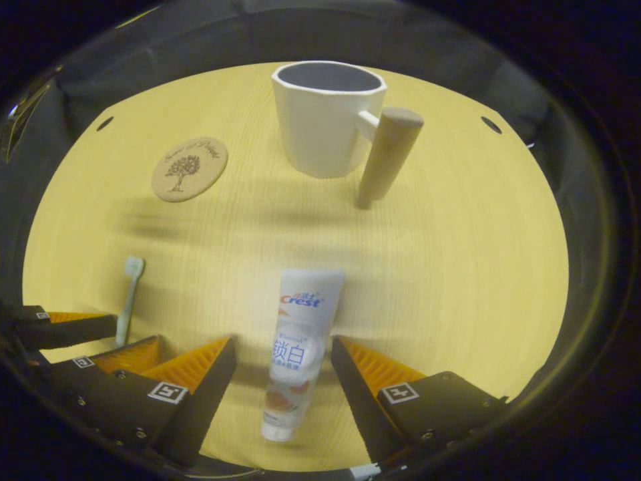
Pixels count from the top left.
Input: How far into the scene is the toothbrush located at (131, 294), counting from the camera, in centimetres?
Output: It's about 13.8 centimetres away.
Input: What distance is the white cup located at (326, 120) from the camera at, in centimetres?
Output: Close to 11.8 centimetres.
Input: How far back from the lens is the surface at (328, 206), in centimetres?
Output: I'd estimate 17.7 centimetres.
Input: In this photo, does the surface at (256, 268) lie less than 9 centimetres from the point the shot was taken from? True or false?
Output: false
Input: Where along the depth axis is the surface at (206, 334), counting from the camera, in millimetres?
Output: Around 139 millimetres.
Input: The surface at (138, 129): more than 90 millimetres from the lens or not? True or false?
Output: true
